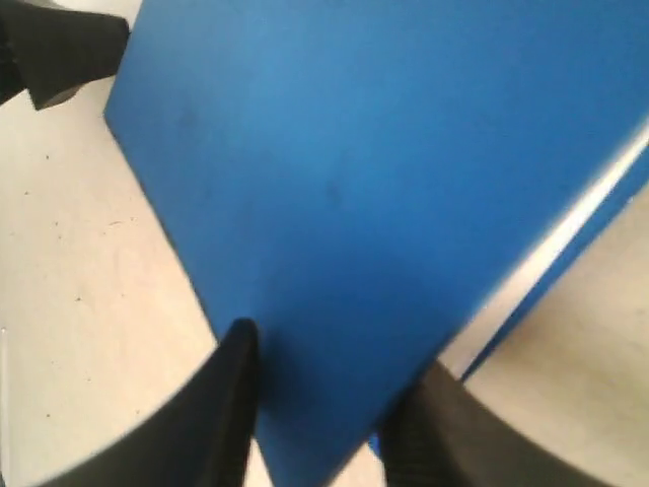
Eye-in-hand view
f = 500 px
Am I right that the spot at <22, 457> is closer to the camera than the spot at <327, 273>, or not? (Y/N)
N

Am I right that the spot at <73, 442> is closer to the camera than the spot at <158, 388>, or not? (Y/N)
N

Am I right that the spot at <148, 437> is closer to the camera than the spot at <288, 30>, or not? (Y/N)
Y

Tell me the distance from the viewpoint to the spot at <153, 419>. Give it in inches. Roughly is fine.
3 inches from the camera.

